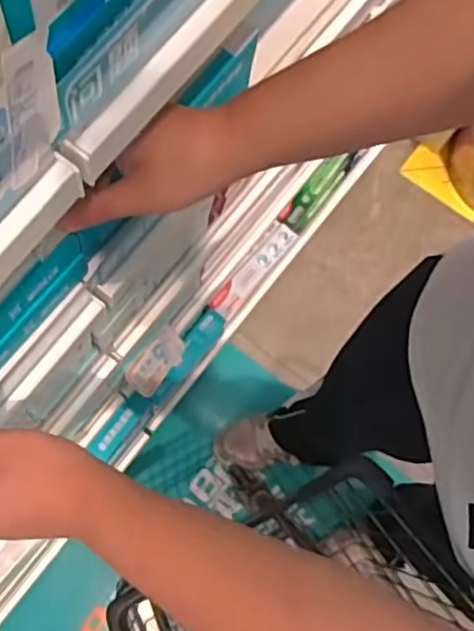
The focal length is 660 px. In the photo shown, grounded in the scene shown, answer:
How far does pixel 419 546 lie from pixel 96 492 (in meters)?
0.421

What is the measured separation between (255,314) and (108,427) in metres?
0.513

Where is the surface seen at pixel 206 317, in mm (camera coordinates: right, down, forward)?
(-58, 7, 1156)

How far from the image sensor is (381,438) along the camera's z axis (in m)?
1.241

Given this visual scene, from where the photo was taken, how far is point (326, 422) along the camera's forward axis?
4.094 ft

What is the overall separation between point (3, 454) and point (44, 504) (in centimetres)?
4.2

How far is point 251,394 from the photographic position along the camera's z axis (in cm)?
144.2

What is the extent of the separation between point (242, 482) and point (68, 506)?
92.1 cm

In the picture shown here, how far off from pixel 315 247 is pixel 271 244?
1.105ft

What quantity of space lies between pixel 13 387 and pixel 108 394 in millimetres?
465

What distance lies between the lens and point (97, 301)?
55.9 cm

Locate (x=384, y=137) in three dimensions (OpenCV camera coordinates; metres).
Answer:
(0.089, -0.109, 0.442)

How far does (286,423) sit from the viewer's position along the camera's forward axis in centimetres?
125.8

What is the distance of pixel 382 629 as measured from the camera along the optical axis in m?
0.317

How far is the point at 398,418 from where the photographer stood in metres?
1.242

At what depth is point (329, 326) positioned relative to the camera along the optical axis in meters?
1.456

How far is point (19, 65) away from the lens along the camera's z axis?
0.270 m

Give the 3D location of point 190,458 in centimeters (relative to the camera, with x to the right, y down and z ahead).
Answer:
(-10.2, 30.3, 136.8)
